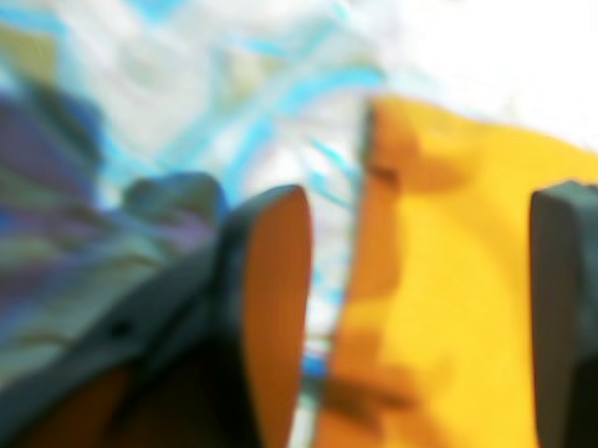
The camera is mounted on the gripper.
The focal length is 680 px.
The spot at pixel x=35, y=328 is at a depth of 19.4 centimeters.
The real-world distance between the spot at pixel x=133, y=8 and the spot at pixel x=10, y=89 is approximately 3.7 centimeters.
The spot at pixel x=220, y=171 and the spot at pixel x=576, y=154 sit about 10.2 centimeters from each other.
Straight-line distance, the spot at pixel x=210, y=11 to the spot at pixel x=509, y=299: 11.5 centimeters.
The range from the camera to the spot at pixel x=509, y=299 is 19.4 centimeters.
